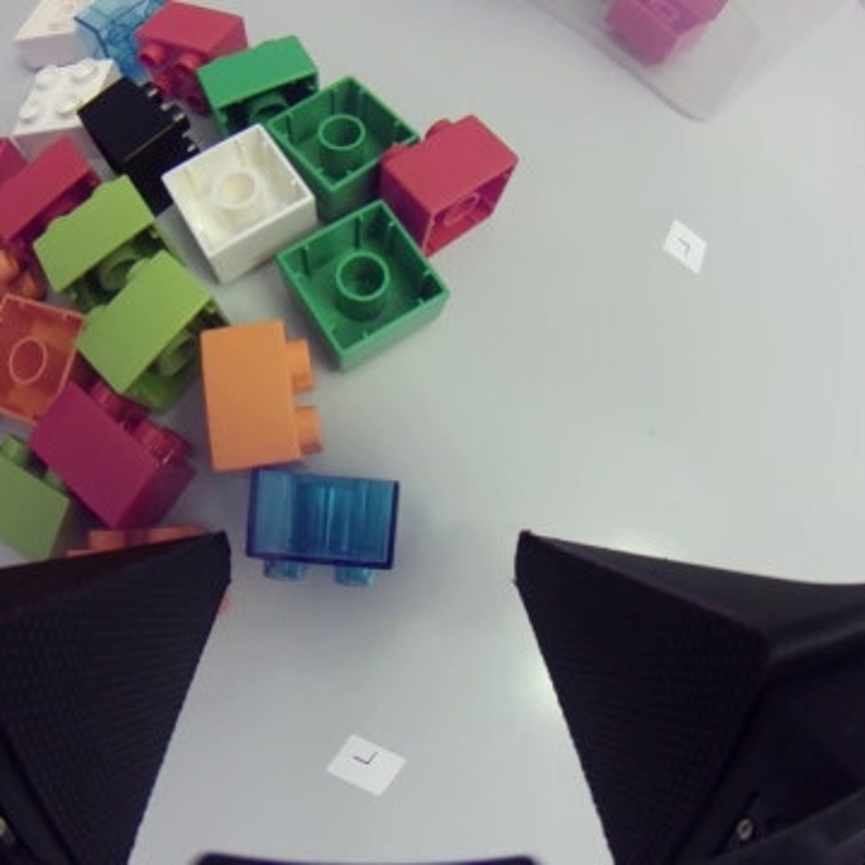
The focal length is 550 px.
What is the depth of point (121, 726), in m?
0.060
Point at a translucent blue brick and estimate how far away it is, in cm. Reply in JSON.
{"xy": [323, 520], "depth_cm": 11.3}
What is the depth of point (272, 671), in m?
0.134
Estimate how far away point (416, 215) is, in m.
0.130
